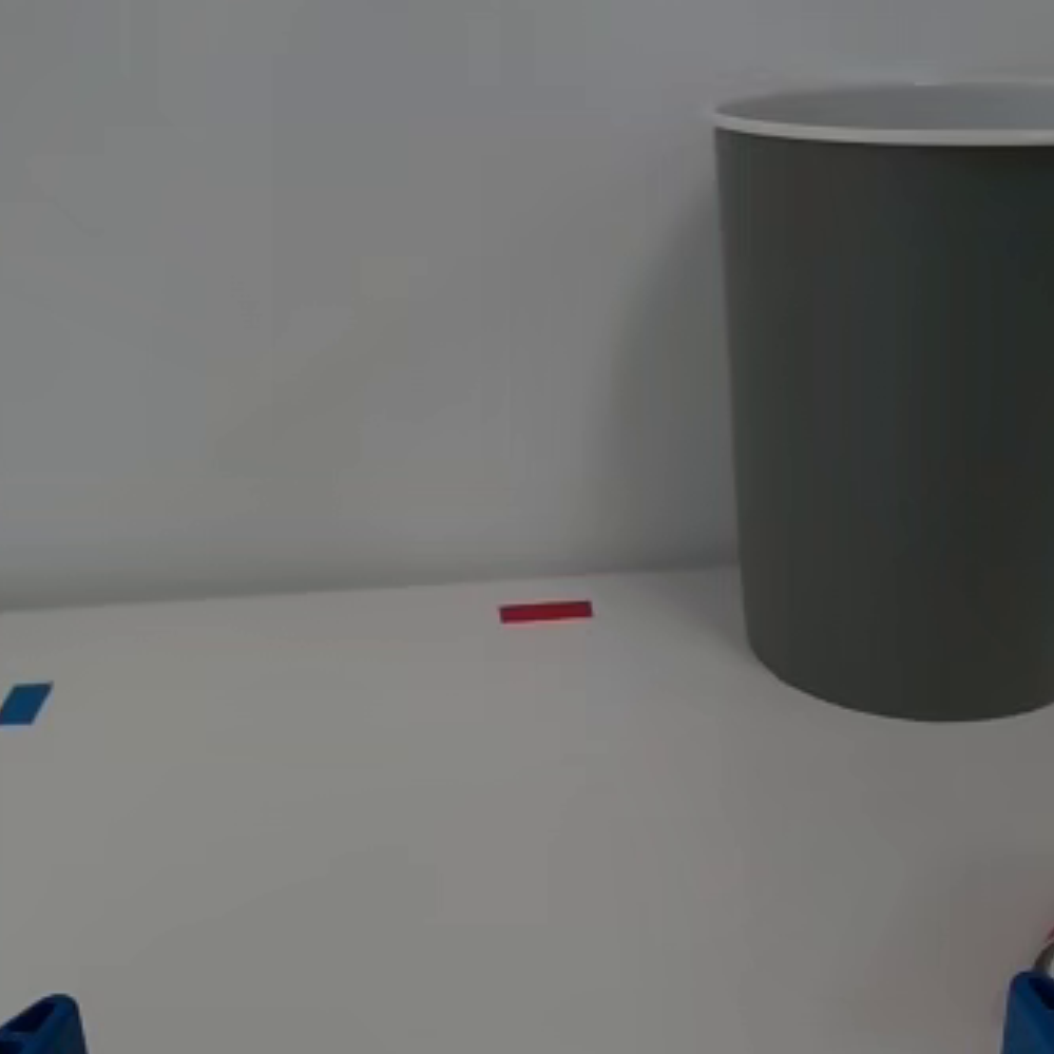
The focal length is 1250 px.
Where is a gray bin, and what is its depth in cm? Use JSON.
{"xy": [944, 441], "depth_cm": 44.9}
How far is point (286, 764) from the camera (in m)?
0.514
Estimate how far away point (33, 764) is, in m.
0.525
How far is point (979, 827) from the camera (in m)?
0.453
